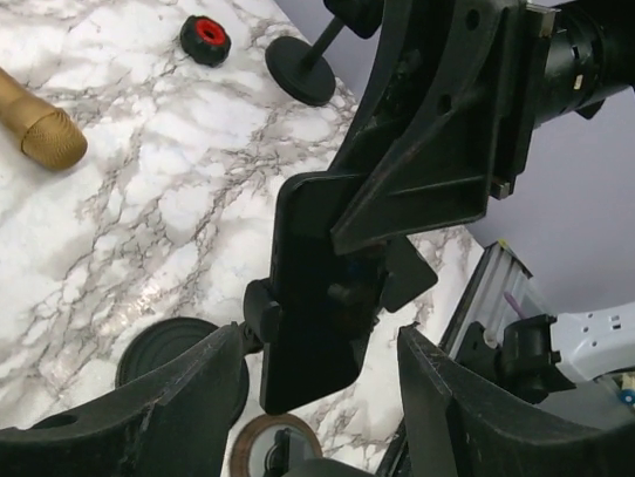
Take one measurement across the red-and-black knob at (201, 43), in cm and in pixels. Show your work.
True span ~ 5.3 cm
Opposite edges: (189, 56), (219, 26)
Span in the image = sqrt((219 - 189)**2 + (56 - 26)**2) = 42 px
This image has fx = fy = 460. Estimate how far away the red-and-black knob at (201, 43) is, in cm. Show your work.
Distance from the camera = focal length * true span / span in the image = 460 * 5.3 / 42 = 58.0 cm
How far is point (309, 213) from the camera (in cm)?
20.5
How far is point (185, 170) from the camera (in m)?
0.48
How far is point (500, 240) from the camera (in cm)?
81.1
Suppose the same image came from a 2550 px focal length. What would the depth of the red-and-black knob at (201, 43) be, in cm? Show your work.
Distance from the camera = focal length * true span / span in the image = 2550 * 5.3 / 42 = 321.8 cm
